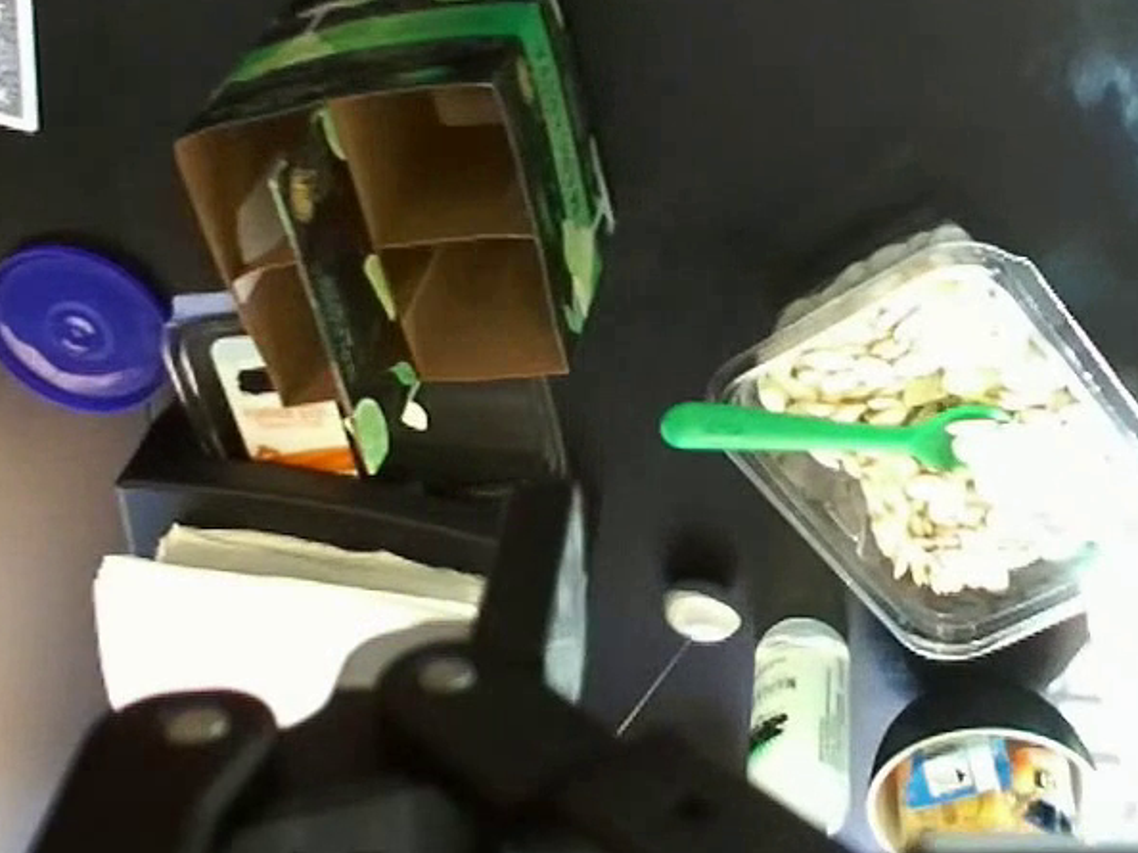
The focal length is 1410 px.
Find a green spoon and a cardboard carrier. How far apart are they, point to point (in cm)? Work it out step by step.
Green spoon: at (933, 438), depth ≈ 58.0 cm
Cardboard carrier: at (426, 184), depth ≈ 48.1 cm
Gap in the image plane ≈ 21.1 cm
Depth gap = 58.0 − 48.1 = 9.9 cm
Straight-line distance = √(gap in the image plane² + depth gap²) = √(21.1² + 9.9²) = 23.3 cm
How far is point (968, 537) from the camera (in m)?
0.602
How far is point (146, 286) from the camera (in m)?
0.629
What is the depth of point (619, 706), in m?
0.770
